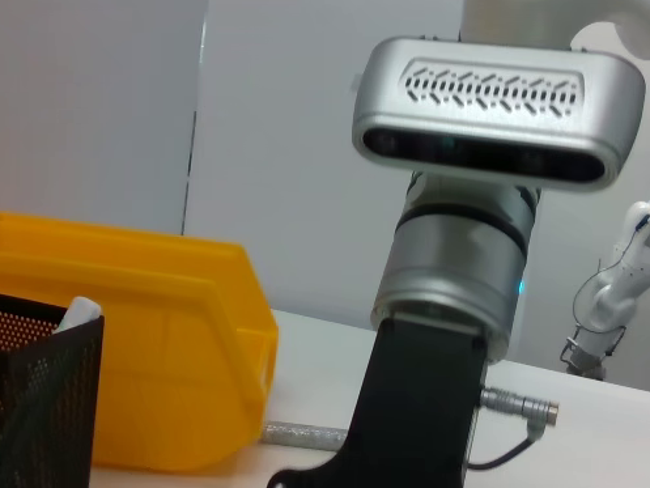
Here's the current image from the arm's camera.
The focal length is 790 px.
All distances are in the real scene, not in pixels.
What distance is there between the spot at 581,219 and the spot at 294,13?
1.815 meters or so.

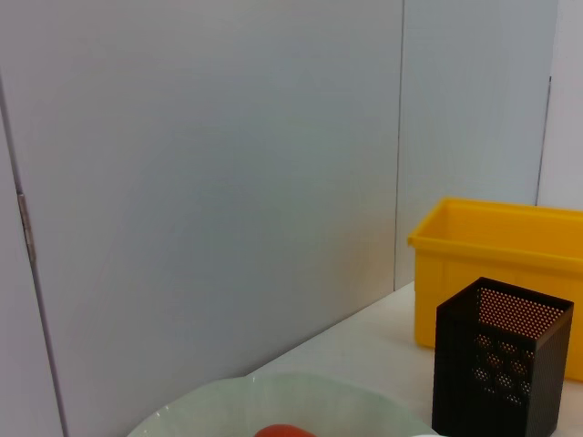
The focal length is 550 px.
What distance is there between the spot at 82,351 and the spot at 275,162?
0.223 meters or so.

